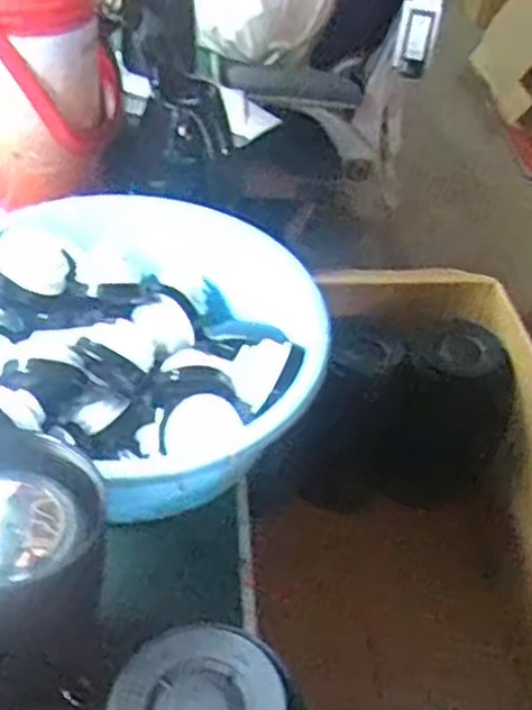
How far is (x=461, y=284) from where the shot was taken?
45.14 inches

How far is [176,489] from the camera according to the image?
2.014ft

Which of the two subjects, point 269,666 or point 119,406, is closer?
point 269,666

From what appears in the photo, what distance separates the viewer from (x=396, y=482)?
3.955 feet

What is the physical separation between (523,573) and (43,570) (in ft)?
3.104

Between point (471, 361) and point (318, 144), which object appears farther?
point (318, 144)

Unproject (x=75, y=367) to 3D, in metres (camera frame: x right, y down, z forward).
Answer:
(-0.164, 0.012, 0.680)

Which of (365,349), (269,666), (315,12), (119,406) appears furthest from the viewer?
(315,12)

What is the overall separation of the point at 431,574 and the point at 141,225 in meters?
0.746

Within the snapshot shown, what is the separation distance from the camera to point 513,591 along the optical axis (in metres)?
1.227

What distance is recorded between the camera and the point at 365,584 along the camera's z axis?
48.13 inches

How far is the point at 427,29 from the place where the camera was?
1.508 metres

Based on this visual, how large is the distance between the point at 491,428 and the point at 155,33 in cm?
82.5

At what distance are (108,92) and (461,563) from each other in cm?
85.5

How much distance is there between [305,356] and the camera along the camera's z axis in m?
0.735

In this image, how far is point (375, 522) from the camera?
1.214 m

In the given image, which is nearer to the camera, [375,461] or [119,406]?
[119,406]

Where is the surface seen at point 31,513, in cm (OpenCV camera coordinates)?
(-15.6, 10.6, 51.7)

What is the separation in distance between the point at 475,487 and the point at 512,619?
225mm

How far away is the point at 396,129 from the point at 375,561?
1.099 meters

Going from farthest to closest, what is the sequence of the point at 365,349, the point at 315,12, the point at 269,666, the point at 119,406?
the point at 315,12 > the point at 365,349 > the point at 119,406 > the point at 269,666

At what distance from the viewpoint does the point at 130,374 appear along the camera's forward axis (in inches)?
27.46

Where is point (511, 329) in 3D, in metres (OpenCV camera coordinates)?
(0.351, -0.035, 1.136)
